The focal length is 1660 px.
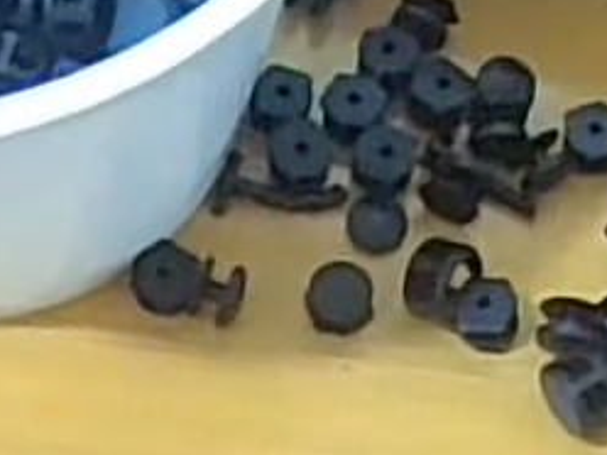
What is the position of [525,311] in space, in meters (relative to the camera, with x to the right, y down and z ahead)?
(0.046, 0.017, 0.340)

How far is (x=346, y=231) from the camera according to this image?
1.154 ft

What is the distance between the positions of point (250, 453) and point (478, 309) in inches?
2.15

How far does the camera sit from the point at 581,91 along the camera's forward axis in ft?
1.21

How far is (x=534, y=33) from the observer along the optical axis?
37.6 cm

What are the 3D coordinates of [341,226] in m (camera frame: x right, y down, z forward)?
(0.008, 0.000, 0.352)

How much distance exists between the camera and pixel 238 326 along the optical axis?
339 mm

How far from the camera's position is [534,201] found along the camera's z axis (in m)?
0.35

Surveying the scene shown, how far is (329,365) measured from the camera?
33.8 centimetres

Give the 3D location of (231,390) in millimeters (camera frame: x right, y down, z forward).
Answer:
(-15, 33, 335)

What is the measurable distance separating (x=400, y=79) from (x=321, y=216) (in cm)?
3.5

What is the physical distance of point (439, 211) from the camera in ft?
1.16

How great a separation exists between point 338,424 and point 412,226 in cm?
4.7

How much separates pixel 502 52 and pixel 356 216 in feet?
0.18

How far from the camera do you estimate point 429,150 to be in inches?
14.03

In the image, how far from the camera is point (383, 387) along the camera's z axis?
33.7cm

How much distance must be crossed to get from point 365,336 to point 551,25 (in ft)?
0.29

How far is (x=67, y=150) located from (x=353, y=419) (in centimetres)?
7.9
